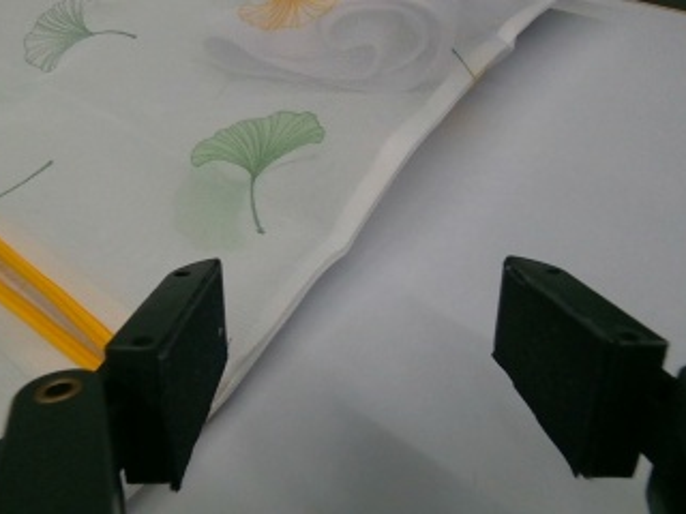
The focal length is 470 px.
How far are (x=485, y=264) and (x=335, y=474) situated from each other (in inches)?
3.74

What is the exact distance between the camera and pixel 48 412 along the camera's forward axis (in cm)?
5.8

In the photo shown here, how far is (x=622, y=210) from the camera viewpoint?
0.668 ft

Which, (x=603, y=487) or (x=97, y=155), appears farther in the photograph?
(x=97, y=155)

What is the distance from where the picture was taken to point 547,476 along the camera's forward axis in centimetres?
12.9

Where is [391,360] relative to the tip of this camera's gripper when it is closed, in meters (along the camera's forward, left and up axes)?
(0.036, -0.011, -0.024)

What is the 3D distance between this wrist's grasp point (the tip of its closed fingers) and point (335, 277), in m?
0.056

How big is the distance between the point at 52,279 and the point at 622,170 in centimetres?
24.6

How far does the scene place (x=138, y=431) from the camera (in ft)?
0.221

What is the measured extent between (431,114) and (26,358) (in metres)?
0.167

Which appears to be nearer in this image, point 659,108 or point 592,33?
point 659,108

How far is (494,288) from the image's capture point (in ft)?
0.559

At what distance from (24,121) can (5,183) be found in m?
0.045

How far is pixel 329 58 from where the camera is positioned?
0.787ft

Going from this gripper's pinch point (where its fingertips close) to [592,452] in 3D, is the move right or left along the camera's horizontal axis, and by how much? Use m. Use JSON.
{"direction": "right", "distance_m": 0.035}

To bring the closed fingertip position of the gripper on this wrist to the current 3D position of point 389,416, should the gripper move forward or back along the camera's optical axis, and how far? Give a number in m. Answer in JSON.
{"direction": "forward", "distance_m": 0.024}

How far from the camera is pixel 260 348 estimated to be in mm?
140

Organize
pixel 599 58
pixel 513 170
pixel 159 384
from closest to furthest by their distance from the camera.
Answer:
pixel 159 384, pixel 513 170, pixel 599 58

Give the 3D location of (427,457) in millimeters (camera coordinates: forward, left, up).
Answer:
(129, -23, -55)

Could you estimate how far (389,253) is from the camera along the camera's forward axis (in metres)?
0.178

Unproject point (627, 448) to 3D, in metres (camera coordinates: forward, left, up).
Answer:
(0.073, -0.044, -0.030)

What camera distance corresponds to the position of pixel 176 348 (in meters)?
0.071

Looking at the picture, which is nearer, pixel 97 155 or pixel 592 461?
pixel 592 461

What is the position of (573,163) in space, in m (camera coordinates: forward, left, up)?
(0.224, -0.108, 0.044)

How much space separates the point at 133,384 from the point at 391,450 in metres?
0.085

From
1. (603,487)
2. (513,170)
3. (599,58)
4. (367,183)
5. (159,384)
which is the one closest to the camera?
(159,384)

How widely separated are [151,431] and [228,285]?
0.288 ft
